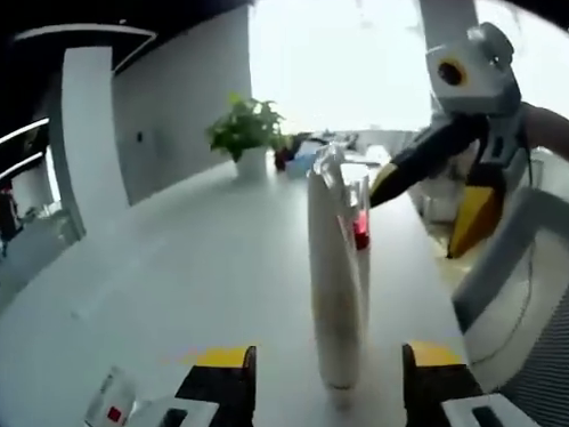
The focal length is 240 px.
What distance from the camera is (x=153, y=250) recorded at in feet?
1.609

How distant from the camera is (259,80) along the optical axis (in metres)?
2.153

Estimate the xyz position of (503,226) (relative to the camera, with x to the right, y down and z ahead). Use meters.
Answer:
(0.226, 0.005, 0.176)

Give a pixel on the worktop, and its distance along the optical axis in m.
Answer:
(161,305), 0.306 m

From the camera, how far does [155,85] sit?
7.670ft

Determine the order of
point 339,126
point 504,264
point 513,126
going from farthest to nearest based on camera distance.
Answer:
point 339,126, point 504,264, point 513,126

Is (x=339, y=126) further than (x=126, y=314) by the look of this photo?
Yes

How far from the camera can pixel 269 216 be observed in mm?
566

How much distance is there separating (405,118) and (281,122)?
1.521 metres

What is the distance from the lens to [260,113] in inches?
37.70

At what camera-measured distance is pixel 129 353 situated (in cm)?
22.0

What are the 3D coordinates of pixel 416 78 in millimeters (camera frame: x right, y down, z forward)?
(1139, -1303, 1740)

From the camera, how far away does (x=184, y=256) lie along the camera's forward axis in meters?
0.440

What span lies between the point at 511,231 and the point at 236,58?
2.639 meters

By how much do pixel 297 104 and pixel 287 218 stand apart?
194.3 cm

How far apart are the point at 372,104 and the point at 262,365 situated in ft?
7.422

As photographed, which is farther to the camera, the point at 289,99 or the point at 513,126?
the point at 289,99

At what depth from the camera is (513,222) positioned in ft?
0.538

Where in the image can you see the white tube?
(334, 292)
